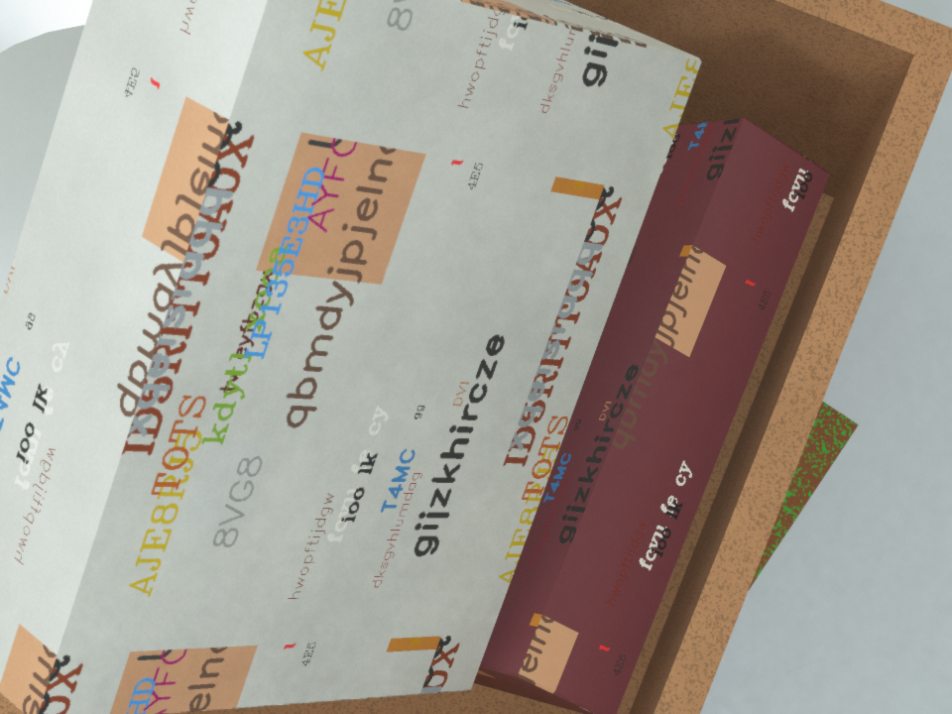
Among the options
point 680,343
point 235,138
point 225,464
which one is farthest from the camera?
point 680,343

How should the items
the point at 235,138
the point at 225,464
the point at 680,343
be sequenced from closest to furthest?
the point at 235,138 → the point at 225,464 → the point at 680,343

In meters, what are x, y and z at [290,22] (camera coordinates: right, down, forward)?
(-0.043, -0.078, 0.545)

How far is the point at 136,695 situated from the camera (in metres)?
0.601

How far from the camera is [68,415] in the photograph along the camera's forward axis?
1.896 ft

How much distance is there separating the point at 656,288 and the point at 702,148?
4.9 centimetres

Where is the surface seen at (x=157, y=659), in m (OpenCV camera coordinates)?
(-0.082, 0.078, 0.601)

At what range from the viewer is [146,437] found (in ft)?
1.861

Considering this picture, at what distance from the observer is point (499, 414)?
0.657 metres

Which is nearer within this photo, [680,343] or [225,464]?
[225,464]

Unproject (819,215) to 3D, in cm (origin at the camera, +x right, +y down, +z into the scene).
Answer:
(12.8, -5.3, 87.6)

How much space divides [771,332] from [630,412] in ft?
0.576

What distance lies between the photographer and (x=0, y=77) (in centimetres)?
75.5

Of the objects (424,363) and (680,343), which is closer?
(424,363)

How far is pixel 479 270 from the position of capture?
0.627 metres

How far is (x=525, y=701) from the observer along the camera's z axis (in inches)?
33.13

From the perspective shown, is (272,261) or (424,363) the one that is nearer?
(272,261)

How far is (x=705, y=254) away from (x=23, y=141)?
0.724 feet

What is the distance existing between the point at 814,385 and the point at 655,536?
67mm

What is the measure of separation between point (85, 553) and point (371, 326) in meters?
0.095

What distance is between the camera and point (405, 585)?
659 mm

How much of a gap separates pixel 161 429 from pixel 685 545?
32.5cm

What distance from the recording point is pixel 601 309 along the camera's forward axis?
0.670m
